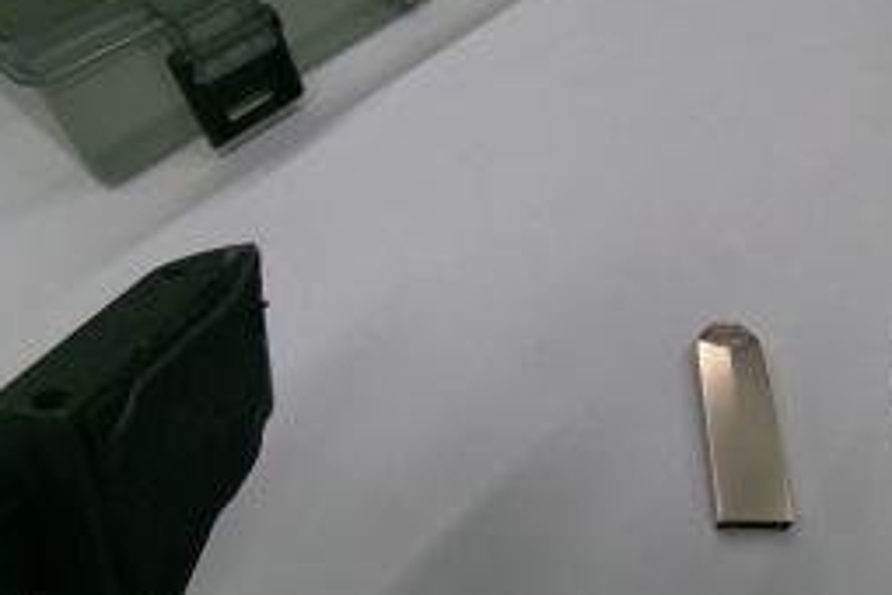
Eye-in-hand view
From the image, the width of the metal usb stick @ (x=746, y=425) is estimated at 1.3 centimetres.
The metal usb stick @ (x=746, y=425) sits 13.4 centimetres from the camera.
